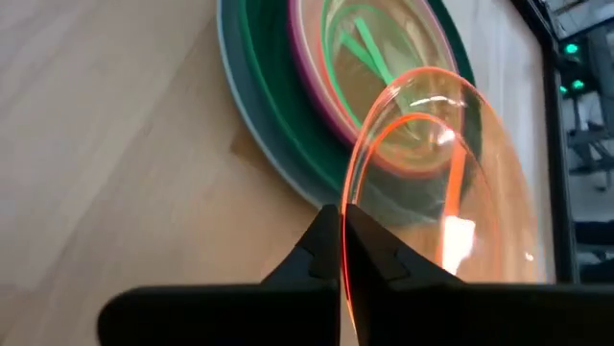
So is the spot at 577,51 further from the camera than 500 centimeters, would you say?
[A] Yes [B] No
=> [B]
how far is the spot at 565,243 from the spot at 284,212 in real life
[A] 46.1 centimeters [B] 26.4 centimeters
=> [A]
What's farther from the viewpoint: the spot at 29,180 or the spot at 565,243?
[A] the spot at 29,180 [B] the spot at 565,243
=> [B]
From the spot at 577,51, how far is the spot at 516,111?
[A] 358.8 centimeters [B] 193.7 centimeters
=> [A]
